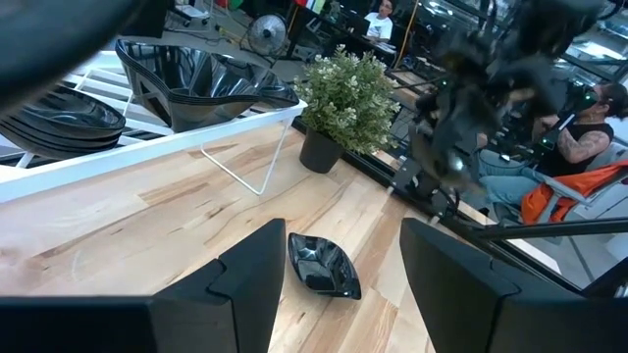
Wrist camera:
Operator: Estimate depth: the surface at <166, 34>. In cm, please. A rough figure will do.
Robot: 334 cm
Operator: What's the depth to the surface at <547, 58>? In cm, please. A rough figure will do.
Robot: 33 cm
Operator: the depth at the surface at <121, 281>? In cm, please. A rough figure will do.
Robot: 29 cm
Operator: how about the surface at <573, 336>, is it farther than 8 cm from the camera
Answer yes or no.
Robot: No
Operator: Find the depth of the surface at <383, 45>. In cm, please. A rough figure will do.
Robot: 359 cm
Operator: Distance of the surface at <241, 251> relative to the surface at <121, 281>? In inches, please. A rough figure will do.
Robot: 11 in
